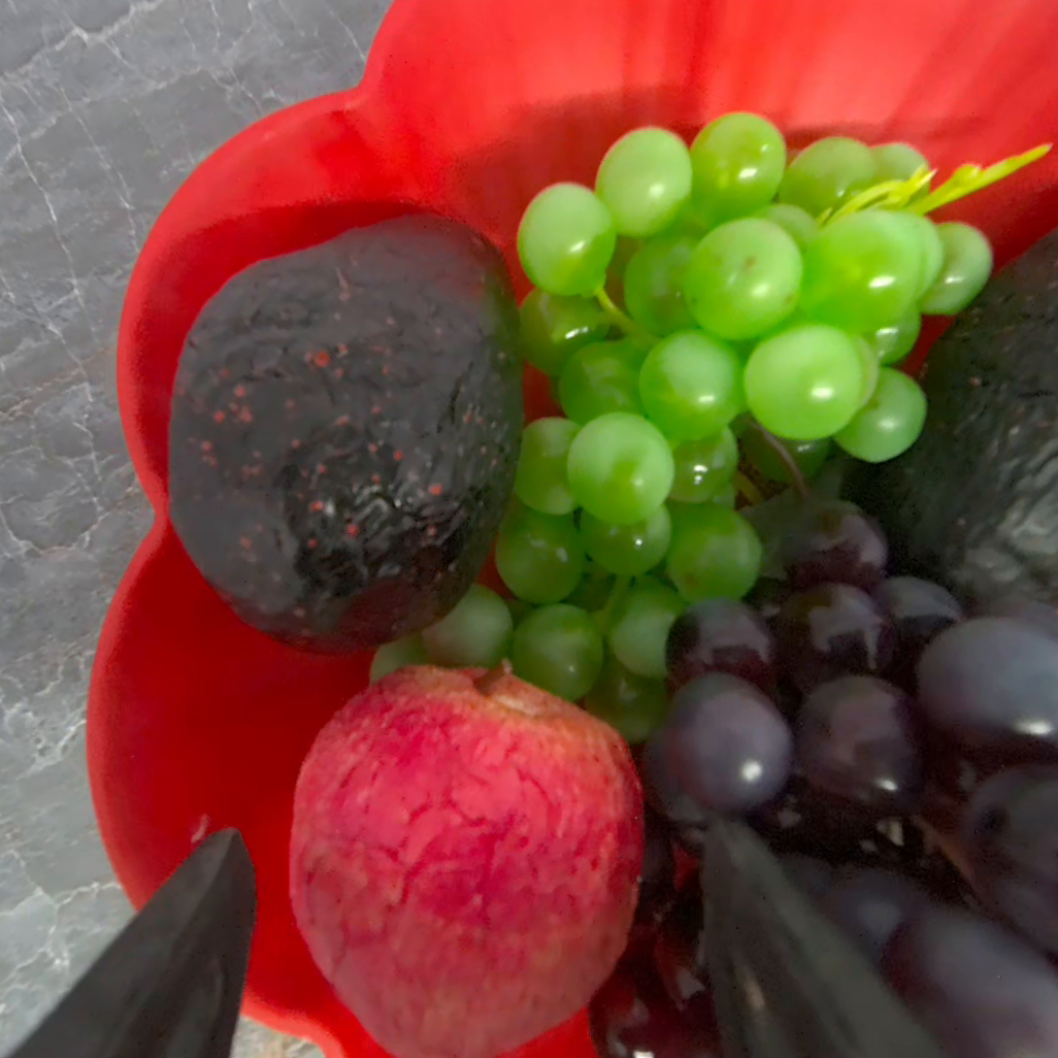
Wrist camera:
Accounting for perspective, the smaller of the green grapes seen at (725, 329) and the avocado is the green grapes.
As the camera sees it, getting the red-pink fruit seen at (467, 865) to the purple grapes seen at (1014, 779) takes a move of 6.5 cm to the right, 1.1 cm up and 0.4 cm back.
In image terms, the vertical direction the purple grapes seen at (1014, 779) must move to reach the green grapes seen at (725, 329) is up.
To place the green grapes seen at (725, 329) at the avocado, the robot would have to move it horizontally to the left in the image.
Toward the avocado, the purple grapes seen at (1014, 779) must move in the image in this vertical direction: up.
